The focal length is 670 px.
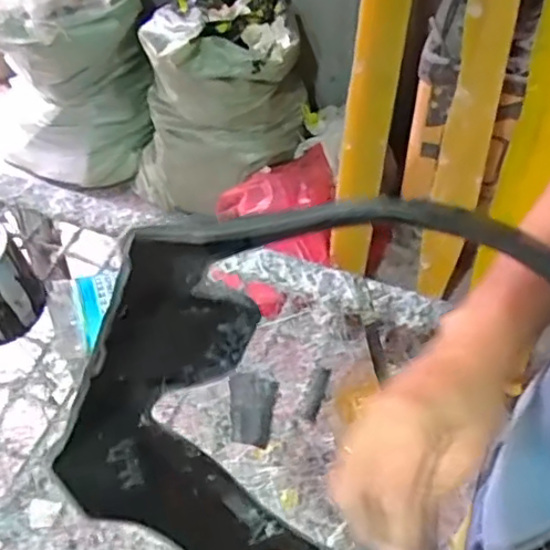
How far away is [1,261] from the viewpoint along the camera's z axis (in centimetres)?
64.8

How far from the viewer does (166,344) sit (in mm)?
290

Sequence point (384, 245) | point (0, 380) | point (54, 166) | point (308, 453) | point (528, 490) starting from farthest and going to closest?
point (54, 166)
point (384, 245)
point (0, 380)
point (308, 453)
point (528, 490)

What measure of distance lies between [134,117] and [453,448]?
64.71 inches

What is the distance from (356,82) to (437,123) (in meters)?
0.261

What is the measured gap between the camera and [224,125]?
5.321ft

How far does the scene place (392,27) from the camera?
1228 mm

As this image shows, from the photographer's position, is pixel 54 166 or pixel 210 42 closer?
pixel 210 42

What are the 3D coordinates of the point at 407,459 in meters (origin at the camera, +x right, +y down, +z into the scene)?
(0.068, 0.094, 0.346)

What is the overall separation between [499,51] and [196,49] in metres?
0.625

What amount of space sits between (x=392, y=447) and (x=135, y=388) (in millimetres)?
137

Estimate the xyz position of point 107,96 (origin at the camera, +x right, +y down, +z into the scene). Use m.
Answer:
(-0.449, -0.480, 1.765)

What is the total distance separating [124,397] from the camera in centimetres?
29.6

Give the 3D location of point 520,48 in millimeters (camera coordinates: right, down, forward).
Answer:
(477, -442, 1281)

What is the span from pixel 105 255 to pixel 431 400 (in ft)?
1.645

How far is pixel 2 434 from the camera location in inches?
25.77

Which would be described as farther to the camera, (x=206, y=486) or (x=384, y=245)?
(x=384, y=245)

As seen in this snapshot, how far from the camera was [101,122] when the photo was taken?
1820mm

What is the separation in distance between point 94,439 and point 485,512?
270mm

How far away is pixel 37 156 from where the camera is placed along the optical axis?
1.908m

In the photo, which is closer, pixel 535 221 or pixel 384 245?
pixel 535 221

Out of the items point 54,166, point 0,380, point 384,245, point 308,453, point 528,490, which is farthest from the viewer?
point 54,166

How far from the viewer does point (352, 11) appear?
1.811m
